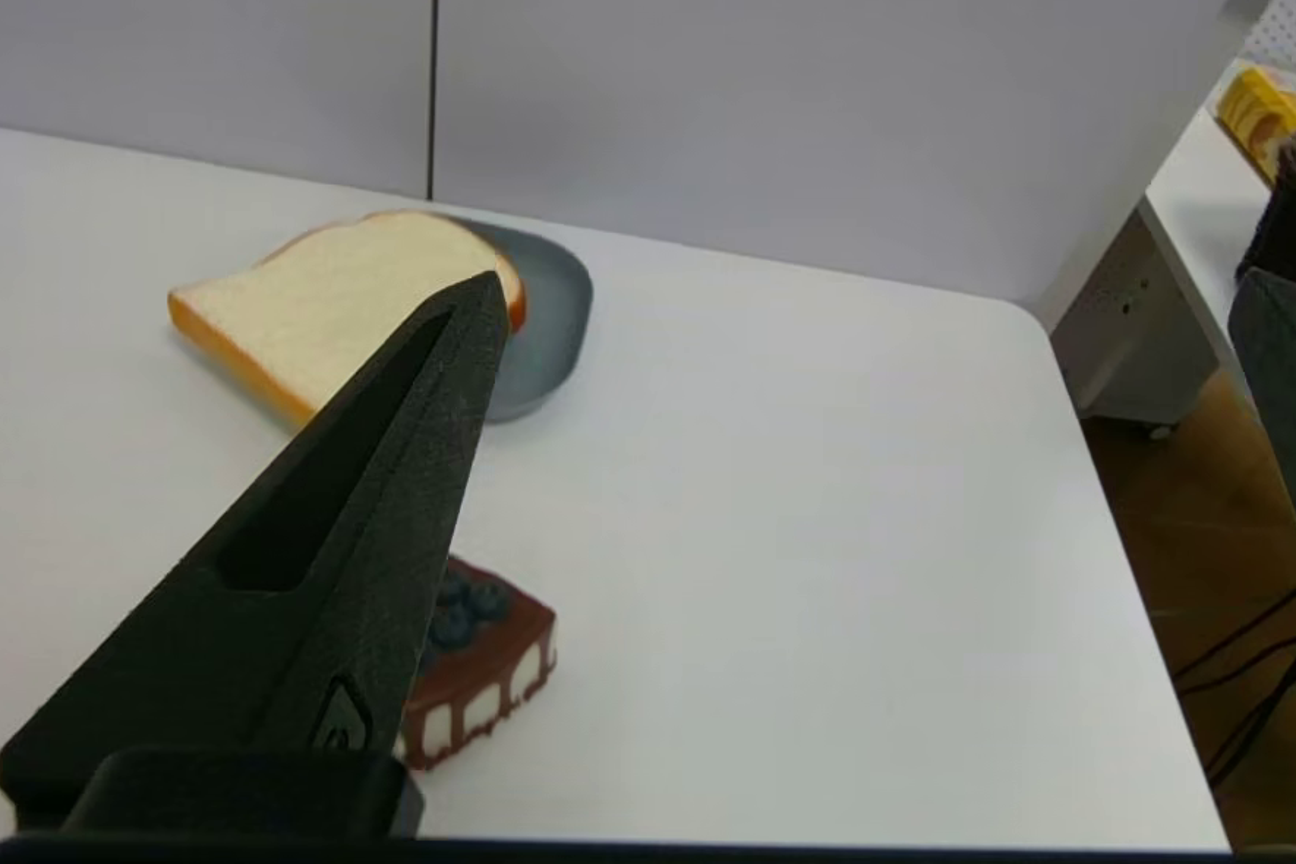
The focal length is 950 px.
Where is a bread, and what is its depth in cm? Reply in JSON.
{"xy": [290, 319], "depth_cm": 42.6}
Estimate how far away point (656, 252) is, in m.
0.60
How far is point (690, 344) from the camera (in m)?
0.55
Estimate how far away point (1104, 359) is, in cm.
105.1
